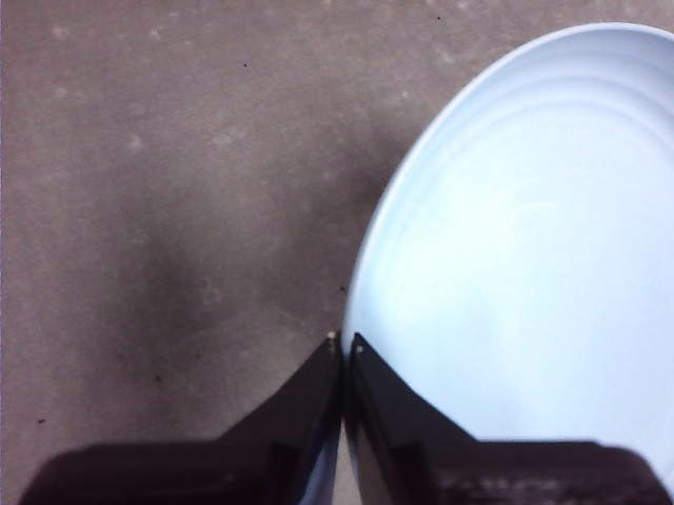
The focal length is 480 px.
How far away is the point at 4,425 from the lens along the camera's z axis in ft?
0.984

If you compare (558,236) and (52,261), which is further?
(52,261)

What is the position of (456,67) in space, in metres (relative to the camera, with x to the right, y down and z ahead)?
(0.116, -0.195, 0.503)

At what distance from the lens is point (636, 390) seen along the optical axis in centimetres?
18.2

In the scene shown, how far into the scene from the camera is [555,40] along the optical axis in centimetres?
14.6

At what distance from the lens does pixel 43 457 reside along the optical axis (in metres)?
0.296

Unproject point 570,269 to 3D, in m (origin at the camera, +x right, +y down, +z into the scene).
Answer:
(0.081, 0.006, 0.173)

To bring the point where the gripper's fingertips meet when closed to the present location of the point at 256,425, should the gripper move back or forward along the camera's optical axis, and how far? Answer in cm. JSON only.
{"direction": "back", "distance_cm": 4.9}

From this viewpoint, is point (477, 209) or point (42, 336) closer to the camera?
point (477, 209)

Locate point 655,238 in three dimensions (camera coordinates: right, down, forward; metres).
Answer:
(0.118, -0.006, 0.183)

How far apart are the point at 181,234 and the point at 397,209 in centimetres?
27.0

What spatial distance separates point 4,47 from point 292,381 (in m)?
0.477

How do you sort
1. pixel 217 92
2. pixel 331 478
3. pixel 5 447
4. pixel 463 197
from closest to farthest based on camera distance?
pixel 331 478
pixel 463 197
pixel 5 447
pixel 217 92

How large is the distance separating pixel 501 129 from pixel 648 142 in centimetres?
6.5

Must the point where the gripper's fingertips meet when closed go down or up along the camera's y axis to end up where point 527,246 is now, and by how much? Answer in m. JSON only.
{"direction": "up", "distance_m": 0.029}

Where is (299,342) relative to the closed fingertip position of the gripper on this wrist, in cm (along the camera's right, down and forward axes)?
(-3.3, 3.9, 21.9)

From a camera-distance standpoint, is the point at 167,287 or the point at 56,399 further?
the point at 167,287

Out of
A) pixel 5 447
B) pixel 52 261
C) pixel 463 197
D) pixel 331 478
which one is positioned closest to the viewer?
pixel 331 478

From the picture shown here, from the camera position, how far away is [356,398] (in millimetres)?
104

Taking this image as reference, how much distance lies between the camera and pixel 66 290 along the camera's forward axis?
13.41 inches

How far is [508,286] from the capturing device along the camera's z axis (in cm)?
16.6

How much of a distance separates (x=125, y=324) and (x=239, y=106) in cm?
21.5

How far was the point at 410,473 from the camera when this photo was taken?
0.062 meters

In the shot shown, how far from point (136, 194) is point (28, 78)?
150mm

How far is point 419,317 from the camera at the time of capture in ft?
0.504

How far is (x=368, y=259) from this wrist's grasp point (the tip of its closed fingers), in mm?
26

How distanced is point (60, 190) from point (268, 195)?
0.158 meters
